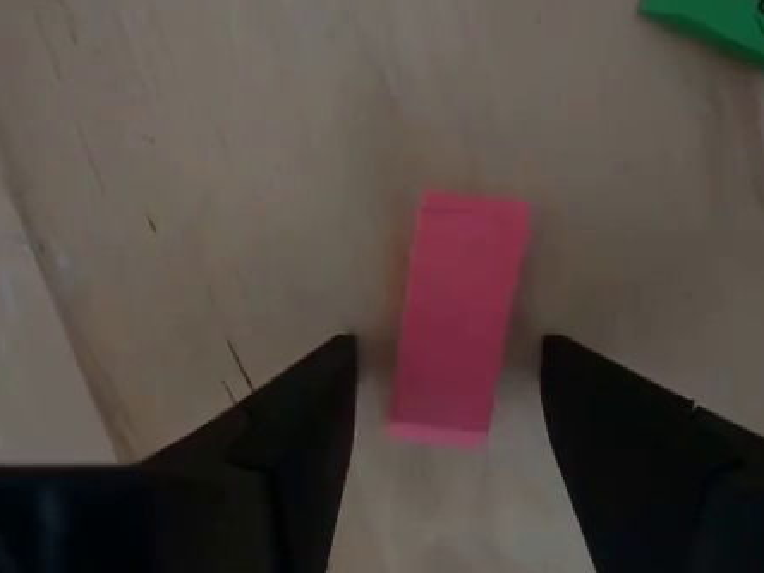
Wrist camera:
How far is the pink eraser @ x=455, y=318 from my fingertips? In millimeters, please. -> 13 millimeters
